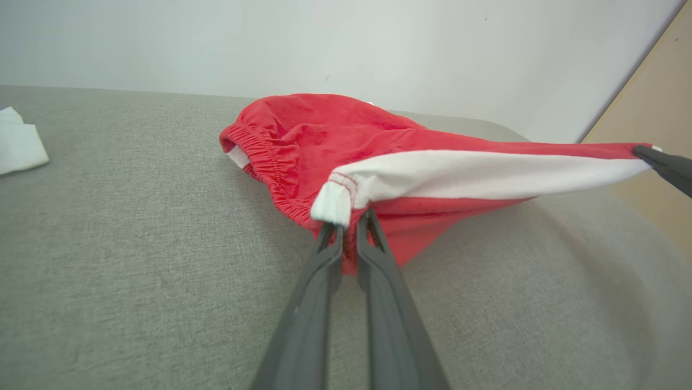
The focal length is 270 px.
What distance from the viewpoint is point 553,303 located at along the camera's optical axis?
0.204 meters

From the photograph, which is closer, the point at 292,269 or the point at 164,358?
the point at 164,358

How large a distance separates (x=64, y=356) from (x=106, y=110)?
0.234 meters

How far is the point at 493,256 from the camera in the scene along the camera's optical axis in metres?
0.225

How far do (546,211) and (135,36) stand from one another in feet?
2.072

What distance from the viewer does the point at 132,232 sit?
0.503ft

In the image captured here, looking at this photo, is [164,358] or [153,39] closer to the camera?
[164,358]

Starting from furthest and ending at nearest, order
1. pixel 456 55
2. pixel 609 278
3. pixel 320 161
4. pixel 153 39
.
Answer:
pixel 456 55 > pixel 153 39 > pixel 609 278 > pixel 320 161

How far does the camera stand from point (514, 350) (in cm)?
16.6

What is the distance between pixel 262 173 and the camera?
175 mm

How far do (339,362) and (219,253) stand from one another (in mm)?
91

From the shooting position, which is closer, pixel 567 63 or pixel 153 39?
pixel 153 39

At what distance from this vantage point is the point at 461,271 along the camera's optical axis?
203 mm

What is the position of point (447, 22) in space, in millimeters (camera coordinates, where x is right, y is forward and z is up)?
(241, 596, 380)

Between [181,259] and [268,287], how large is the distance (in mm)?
52

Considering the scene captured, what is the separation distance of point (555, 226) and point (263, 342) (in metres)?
0.322

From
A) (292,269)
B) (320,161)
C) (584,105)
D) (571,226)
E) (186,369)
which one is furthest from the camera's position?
(584,105)

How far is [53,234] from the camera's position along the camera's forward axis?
0.456ft

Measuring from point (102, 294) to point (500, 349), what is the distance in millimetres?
228

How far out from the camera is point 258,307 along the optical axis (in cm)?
14.2

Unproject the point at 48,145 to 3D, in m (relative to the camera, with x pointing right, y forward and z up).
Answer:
(-0.221, 0.188, 0.032)

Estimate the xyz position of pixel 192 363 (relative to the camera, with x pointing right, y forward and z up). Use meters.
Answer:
(-0.068, 0.117, -0.079)

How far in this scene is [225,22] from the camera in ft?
1.434
